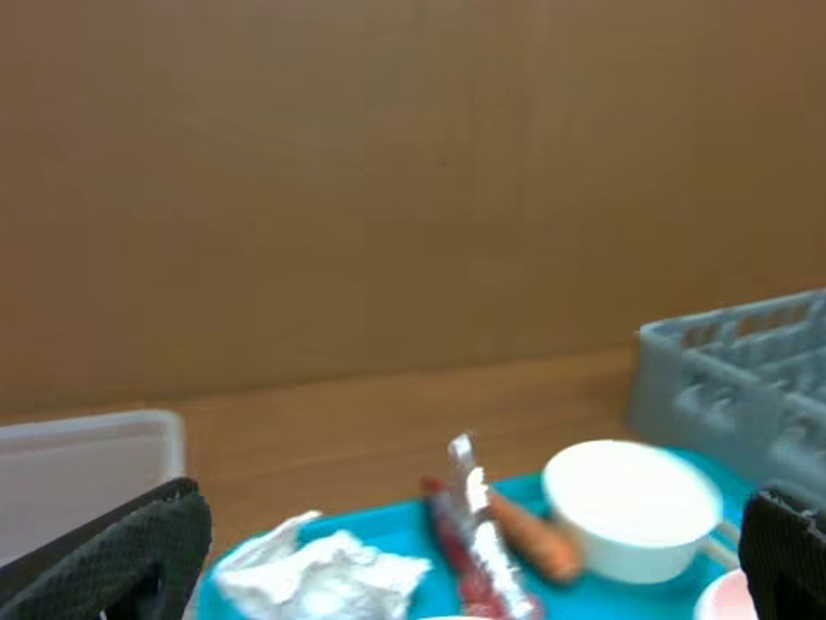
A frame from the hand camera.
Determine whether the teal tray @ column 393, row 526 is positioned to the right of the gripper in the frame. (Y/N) N.
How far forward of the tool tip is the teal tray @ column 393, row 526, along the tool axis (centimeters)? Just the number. 22.6
